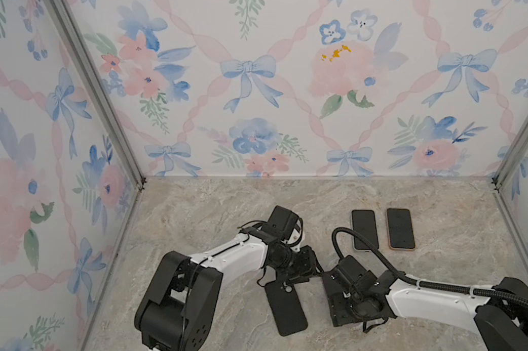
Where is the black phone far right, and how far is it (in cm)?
(401, 236), 108.6 cm
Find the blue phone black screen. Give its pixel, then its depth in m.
(365, 227), 1.103 m
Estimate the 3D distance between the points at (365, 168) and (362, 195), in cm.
10.9
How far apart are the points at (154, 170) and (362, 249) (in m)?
0.725
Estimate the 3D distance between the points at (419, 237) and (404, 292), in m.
0.494
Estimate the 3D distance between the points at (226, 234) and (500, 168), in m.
0.901
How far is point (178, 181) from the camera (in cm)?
123.2
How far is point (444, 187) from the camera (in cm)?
121.6
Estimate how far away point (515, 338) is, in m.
0.481
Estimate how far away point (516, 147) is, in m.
1.149
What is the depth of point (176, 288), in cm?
57.0
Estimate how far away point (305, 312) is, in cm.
94.5
